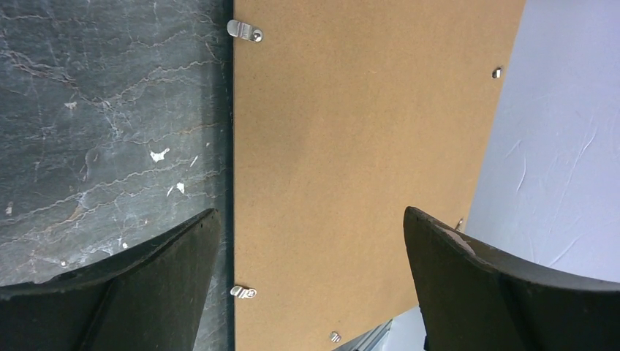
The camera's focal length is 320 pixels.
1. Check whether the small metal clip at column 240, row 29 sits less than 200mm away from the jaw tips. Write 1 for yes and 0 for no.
1
